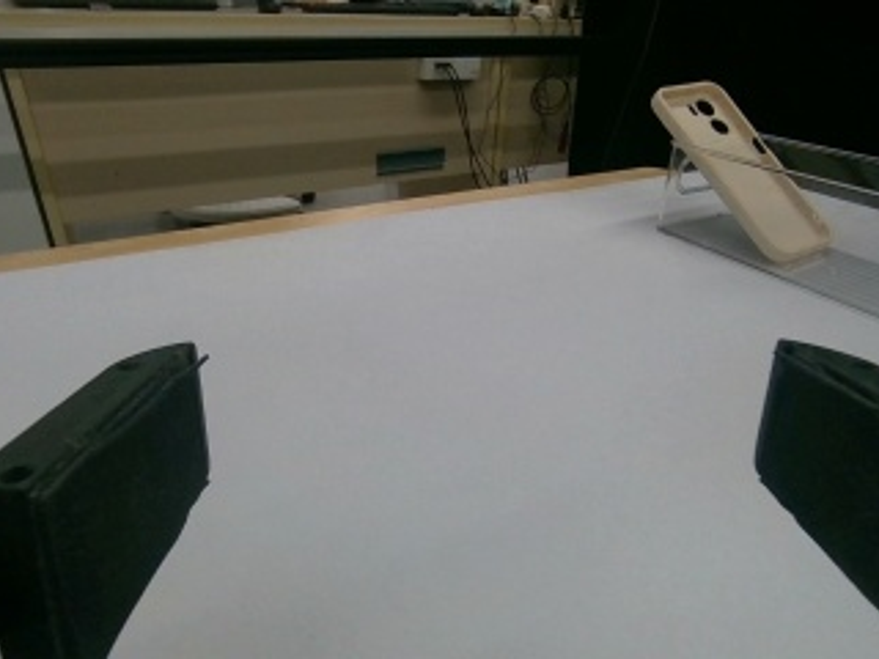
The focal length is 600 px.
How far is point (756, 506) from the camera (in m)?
0.225
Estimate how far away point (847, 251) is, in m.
0.439
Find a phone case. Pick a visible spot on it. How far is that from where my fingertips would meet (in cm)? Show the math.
Where the fingertips would meet: at (466, 369), depth ≈ 11.4 cm
Phone case: at (740, 171), depth ≈ 46.7 cm
Forward = object depth - fingertip depth = 46.7 - 11.4 = 35.3 cm
Right of the fingertips ≈ 24.6 cm
Down from the fingertips ≈ -13.2 cm
Straight-line distance = √(forward² + right² + down²) = √(35.3² + 24.6² + (-13.2)²) = 45.0 cm
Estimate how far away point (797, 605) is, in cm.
18.8
